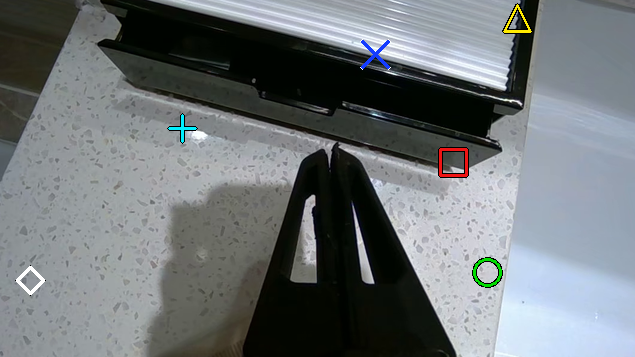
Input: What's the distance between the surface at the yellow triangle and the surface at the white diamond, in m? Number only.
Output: 0.299
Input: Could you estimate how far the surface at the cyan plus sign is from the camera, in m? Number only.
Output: 0.239
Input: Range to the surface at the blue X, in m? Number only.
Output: 0.191
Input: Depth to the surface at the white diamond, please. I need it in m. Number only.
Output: 0.213
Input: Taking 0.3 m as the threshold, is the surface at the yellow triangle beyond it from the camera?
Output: no
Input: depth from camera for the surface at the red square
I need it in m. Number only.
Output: 0.225
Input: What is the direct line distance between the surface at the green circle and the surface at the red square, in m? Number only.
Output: 0.069
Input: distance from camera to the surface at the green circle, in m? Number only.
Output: 0.234
